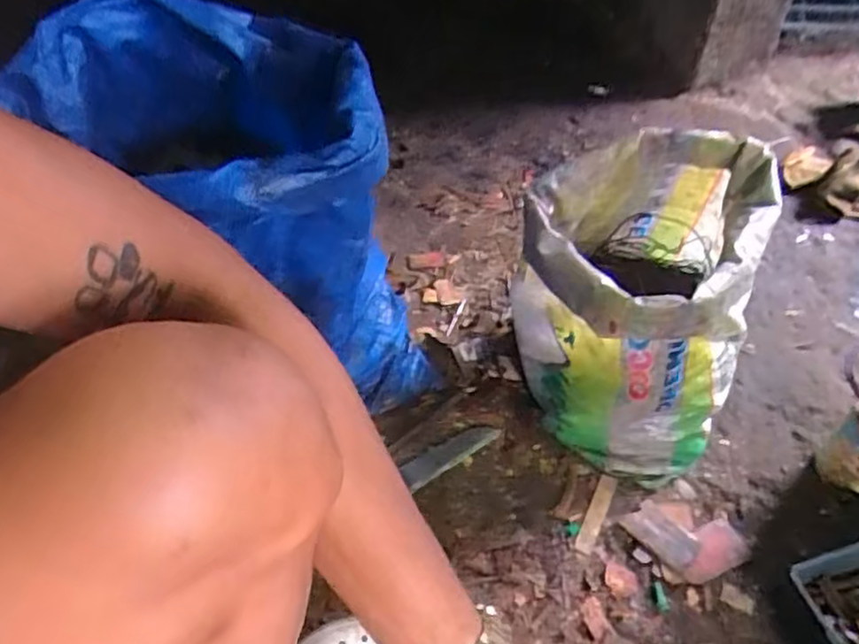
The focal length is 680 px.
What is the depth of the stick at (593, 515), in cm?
80.6
